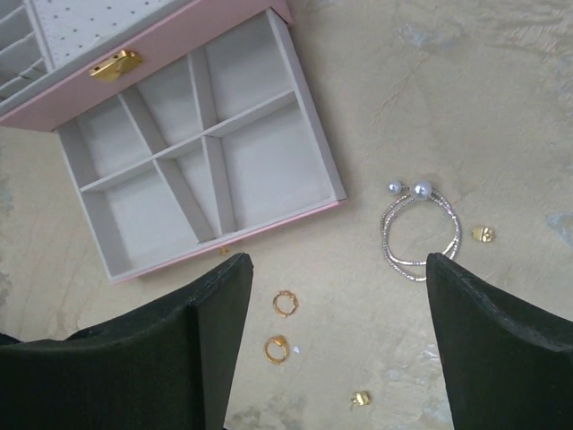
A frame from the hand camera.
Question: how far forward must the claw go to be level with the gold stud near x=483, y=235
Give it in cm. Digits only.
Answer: 8.2

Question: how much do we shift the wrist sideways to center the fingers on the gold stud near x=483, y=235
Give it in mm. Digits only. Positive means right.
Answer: 101

